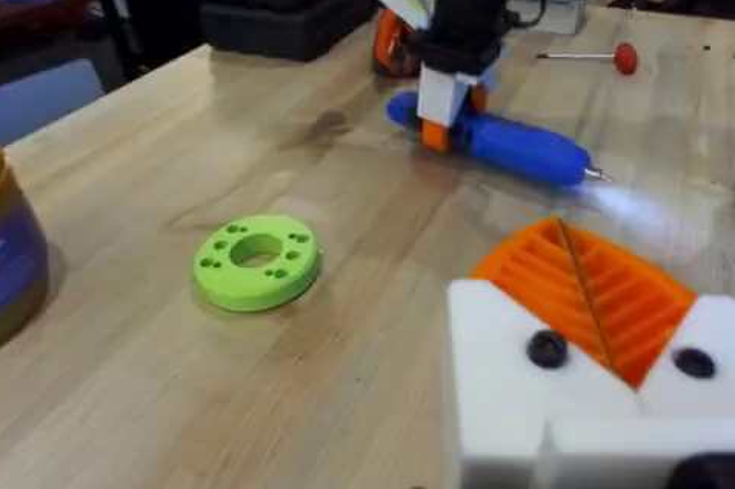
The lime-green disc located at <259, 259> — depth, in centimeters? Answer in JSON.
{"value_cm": 42.4}
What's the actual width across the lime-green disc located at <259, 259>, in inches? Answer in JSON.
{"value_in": 3.5}
